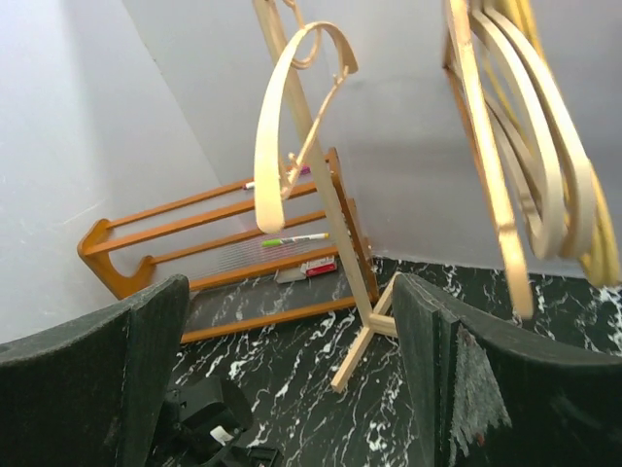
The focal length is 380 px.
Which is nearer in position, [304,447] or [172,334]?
[172,334]

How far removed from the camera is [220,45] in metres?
0.751

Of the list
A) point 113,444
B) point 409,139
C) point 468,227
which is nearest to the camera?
point 113,444

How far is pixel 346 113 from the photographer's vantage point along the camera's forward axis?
2.311 ft

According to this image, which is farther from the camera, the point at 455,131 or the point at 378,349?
the point at 378,349

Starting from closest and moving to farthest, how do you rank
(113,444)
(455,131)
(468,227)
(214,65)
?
1. (113,444)
2. (455,131)
3. (468,227)
4. (214,65)

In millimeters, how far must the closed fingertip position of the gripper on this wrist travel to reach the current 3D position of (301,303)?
691

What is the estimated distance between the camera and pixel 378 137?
0.702 meters

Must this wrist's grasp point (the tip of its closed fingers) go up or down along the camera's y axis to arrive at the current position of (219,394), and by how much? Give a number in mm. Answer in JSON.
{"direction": "down", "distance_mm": 139}

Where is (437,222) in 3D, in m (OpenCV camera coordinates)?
(0.247, -0.029, 0.749)

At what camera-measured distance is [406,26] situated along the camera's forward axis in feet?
1.848

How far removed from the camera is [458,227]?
2.404 feet

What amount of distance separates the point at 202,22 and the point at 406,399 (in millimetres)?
773

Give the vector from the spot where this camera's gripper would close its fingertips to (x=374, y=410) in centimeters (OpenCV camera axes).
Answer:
(10.6, 25.3, 44.4)

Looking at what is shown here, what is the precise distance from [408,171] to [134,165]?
23.14 inches

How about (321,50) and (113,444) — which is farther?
(321,50)

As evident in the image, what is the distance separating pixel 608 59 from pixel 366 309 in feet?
1.598

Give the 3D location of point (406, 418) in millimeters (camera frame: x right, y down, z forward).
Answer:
(142, 271, 567)

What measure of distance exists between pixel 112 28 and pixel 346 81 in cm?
50.4

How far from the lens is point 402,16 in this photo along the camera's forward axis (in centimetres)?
55.7

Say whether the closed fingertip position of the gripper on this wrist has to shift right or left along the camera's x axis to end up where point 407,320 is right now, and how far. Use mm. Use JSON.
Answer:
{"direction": "right", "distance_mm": 41}

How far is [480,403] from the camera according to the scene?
0.080m

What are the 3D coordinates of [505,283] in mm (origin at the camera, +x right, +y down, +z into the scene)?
(356, 85, 697)

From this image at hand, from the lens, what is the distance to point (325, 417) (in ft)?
2.002

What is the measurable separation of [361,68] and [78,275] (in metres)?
0.678

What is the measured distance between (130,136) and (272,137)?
0.649 meters

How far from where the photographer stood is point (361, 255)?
0.684 meters
